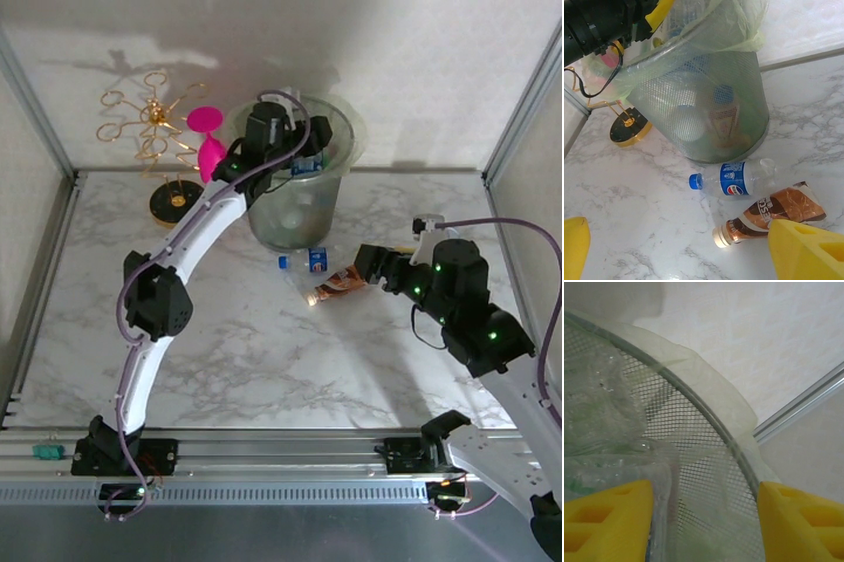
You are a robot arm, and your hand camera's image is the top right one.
Input: Which way must you shift to be aligned with the brown-labelled plastic bottle at (771, 213): left or right?
Output: right
Input: 10 inches forward along the gripper axis — would that still leave it short of the brown-labelled plastic bottle at (771, 213)?
Output: no
